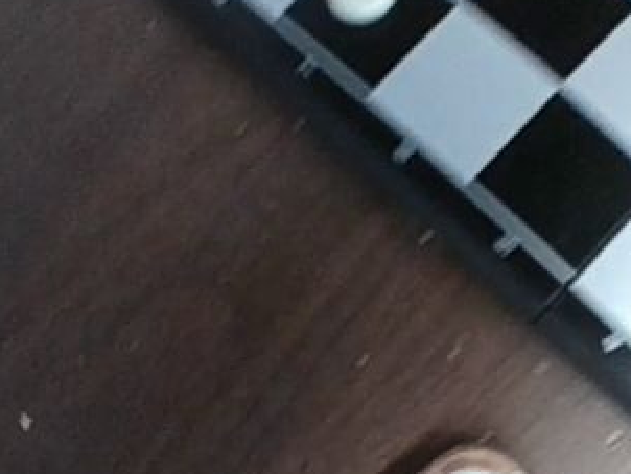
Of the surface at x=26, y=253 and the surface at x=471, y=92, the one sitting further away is the surface at x=26, y=253.
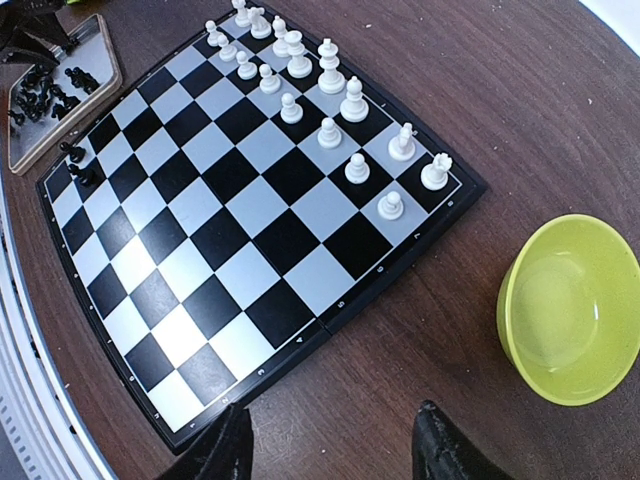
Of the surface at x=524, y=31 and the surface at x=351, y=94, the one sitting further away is the surface at x=524, y=31.
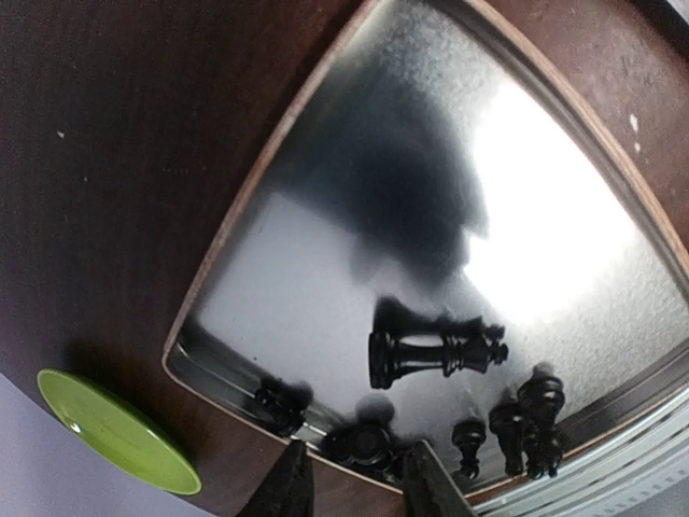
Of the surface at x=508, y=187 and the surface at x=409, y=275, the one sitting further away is the surface at x=409, y=275.
